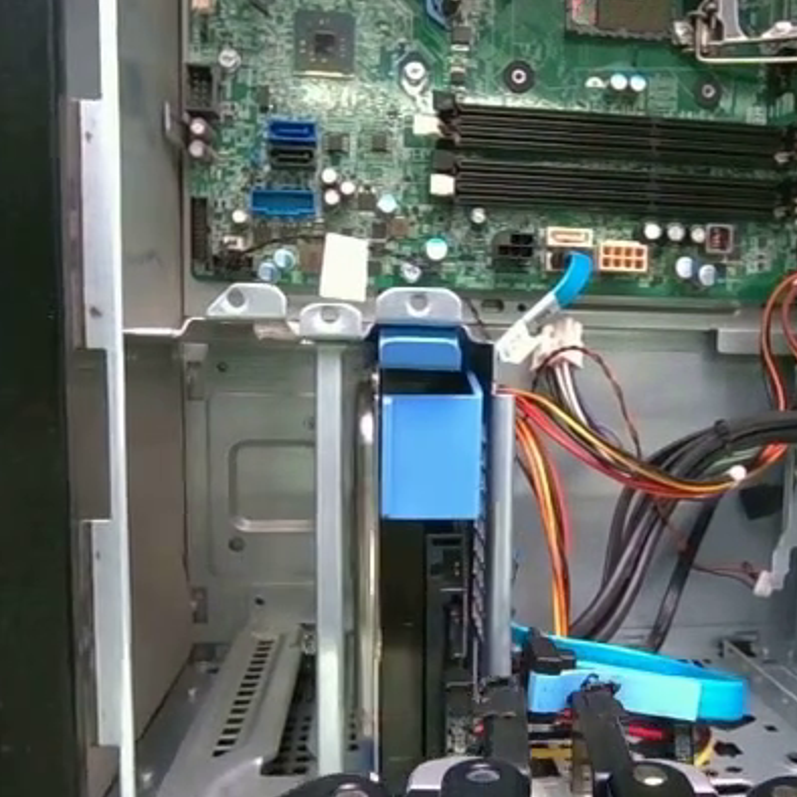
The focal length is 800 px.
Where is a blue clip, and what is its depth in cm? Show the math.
Position in the image: (654, 684)
Endpoints: (531, 673), (745, 685)
Size in the image = sqrt((745 - 531)^2 + (685 - 673)^2) = 214 px
Actual size: about 4.8 cm
Distance from the camera = focal length * actual size / size in the image = 800 * 4.8 / 214 = 17.9 cm
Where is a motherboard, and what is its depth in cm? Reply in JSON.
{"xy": [474, 108], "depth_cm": 29.8}
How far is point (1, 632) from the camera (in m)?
0.144
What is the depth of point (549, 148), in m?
0.305
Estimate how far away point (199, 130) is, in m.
0.280
